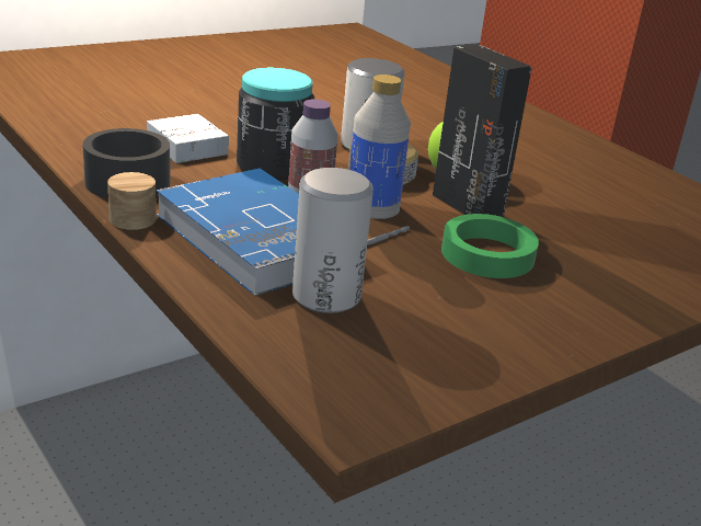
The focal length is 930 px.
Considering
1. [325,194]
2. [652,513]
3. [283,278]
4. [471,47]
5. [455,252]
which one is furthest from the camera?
[652,513]

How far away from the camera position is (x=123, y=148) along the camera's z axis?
108.7cm

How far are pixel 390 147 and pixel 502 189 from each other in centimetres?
14.5

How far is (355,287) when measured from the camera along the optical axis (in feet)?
2.819

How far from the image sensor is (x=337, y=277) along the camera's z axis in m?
0.841

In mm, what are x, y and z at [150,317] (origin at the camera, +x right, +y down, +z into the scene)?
(-390, 106, 1825)

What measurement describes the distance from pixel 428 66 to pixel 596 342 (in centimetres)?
83.8

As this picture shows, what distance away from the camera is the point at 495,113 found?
0.999 m

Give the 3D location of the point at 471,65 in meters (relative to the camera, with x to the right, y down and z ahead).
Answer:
(0.133, -0.217, 1.012)

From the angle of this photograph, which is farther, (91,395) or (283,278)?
(91,395)

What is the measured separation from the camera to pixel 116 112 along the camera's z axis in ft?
4.127

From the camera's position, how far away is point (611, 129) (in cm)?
203.6

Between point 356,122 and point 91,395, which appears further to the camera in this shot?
point 91,395

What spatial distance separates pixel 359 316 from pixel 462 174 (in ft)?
0.913

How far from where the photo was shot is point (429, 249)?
99.4 cm

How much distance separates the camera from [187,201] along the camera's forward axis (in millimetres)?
974

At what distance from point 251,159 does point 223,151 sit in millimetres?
74
